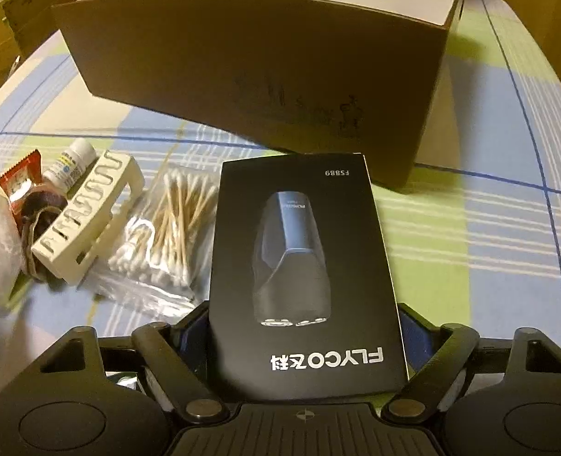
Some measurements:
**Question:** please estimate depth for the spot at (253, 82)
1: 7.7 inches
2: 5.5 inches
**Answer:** 1

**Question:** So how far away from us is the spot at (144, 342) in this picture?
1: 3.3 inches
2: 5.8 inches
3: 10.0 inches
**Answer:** 1

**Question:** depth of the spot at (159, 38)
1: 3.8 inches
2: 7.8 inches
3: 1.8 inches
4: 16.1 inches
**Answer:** 2

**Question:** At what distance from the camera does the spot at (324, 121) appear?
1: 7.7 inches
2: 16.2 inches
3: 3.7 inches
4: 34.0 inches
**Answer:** 1

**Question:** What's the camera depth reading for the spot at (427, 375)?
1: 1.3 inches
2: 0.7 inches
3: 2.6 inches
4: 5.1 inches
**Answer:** 3

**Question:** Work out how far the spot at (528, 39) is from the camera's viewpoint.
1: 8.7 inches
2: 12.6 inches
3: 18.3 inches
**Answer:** 2

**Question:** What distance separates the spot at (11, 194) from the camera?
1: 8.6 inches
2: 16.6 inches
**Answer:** 1

